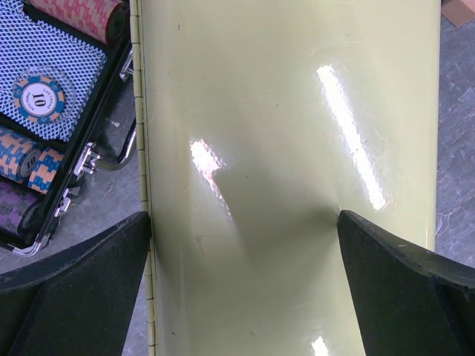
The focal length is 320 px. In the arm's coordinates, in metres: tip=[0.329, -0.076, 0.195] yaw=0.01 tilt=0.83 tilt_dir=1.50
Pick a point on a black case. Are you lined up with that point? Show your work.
Black case: pixel (26, 244)
Going straight down, the gripper lands at: (244, 219)
Error right in the picture ~ -0.184 m
Error up in the picture ~ -0.046 m
Picture right, in the arm's axes = (cos(yaw), sin(yaw)) = (cos(0.01), sin(0.01)) = (1.000, 0.010)
Picture up, in the arm's axes = (-sin(yaw), cos(yaw)) = (-0.010, 1.000)
Move = error right * picture right + error up * picture up = -0.184 * (1.000, 0.010) + (-0.046) * (-0.010, 1.000) = (-0.184, -0.048) m
Target = tip + move = (0.329, -0.076) + (-0.184, -0.048) = (0.145, -0.124) m
Distance to move = sqrt((-0.184)**2 + (-0.048)**2) = 0.190 m
Lined up (within 0.02 m)? 0.190 >= 0.02, so no
